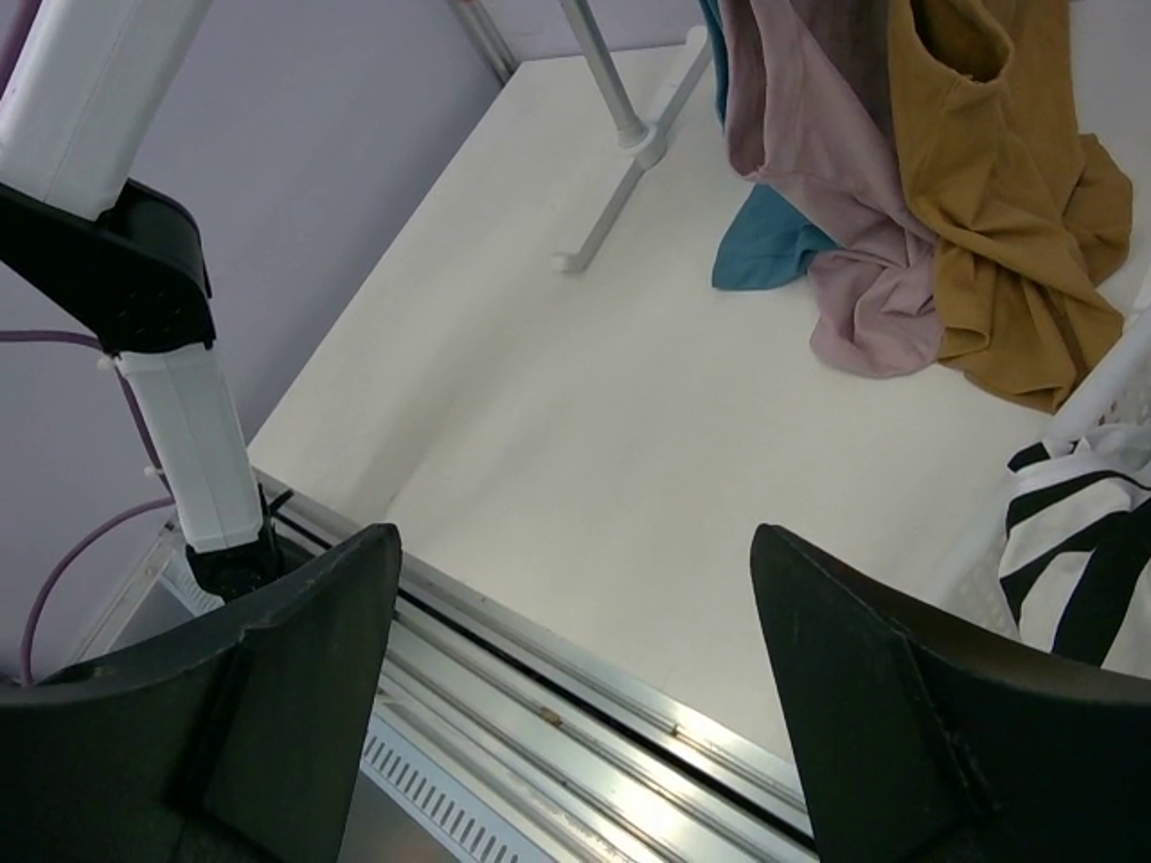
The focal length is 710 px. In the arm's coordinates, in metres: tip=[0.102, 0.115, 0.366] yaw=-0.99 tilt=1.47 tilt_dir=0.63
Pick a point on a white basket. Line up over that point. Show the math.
White basket: at (1112, 394)
Spot straight below the gripper: (849, 769)
Error right in the picture ≈ 0.178 m
Error up in the picture ≈ 0.147 m
Picture right, in the arm's axes = (cos(yaw), sin(yaw)) = (cos(-0.99), sin(-0.99)) = (0.549, -0.836)
Picture up, in the arm's axes = (-sin(yaw), cos(yaw)) = (0.836, 0.549)
Move = error right * picture right + error up * picture up = 0.178 * (0.549, -0.836) + 0.147 * (0.836, 0.549) = (0.221, -0.068) m
Target = tip + move = (0.102, 0.115) + (0.221, -0.068) = (0.323, 0.047) m
Length of the move = sqrt(0.221^2 + (-0.068)^2) = 0.231 m
Lined up before the move (within 0.02 m)? 0.231 >= 0.02, so no
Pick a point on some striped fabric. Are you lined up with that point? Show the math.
Striped fabric: at (1076, 558)
Spot straight below the gripper: (849, 769)
Error right in the picture ≈ 0.129 m
Error up in the picture ≈ 0.056 m
Picture right, in the arm's axes = (cos(yaw), sin(yaw)) = (cos(-0.99), sin(-0.99)) = (0.549, -0.836)
Picture up, in the arm's axes = (-sin(yaw), cos(yaw)) = (0.836, 0.549)
Move = error right * picture right + error up * picture up = 0.129 * (0.549, -0.836) + 0.056 * (0.836, 0.549) = (0.118, -0.077) m
Target = tip + move = (0.102, 0.115) + (0.118, -0.077) = (0.220, 0.038) m
Length of the move = sqrt(0.118^2 + (-0.077)^2) = 0.141 m
Lined up (within 0.02 m)? 0.141 >= 0.02, so no
